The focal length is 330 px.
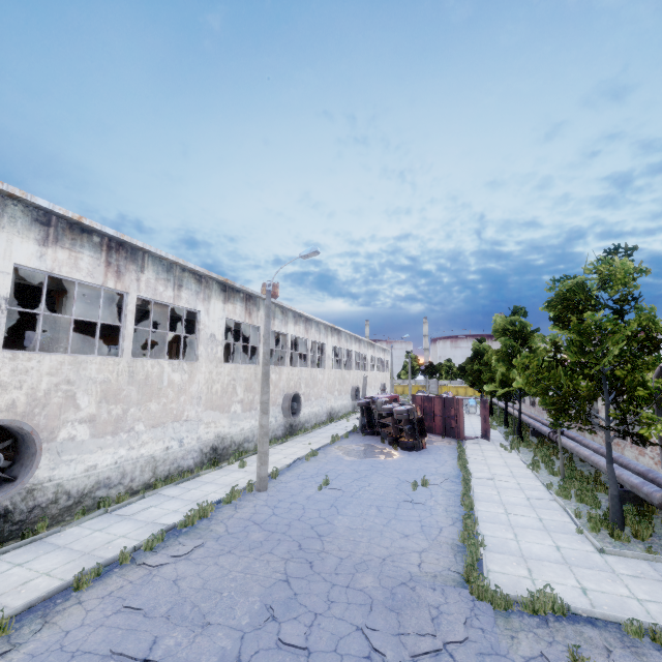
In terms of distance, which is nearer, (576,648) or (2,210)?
(576,648)

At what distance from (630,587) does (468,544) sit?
3479mm

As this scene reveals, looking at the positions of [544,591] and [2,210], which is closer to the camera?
[544,591]

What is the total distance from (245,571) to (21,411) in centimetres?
813

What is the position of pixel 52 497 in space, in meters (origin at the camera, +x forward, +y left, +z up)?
(10.52, 8.86, -5.28)

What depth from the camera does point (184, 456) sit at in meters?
15.7

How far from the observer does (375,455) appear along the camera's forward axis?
20000mm

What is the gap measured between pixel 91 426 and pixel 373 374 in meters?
45.3

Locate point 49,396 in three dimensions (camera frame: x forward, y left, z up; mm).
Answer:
(10547, 8981, -2093)

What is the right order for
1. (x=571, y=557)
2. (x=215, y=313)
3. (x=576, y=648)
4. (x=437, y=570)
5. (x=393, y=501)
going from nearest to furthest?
(x=576, y=648), (x=437, y=570), (x=571, y=557), (x=393, y=501), (x=215, y=313)

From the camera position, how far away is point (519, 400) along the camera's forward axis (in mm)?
24156

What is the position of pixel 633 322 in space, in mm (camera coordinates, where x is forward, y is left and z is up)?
(10844, -9912, 288)

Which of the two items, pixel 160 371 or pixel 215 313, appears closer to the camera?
pixel 160 371

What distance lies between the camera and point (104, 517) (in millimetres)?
11094

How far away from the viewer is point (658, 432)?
9.38 metres

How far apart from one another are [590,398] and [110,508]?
659 inches

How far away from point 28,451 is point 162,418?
5.13 meters

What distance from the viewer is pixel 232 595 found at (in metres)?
7.14

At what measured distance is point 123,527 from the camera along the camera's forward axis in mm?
10430

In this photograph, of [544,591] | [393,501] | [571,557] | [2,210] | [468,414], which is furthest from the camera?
[468,414]

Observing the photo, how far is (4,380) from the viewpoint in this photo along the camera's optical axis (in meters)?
9.52

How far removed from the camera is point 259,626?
251 inches

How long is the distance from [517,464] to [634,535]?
27.7 ft
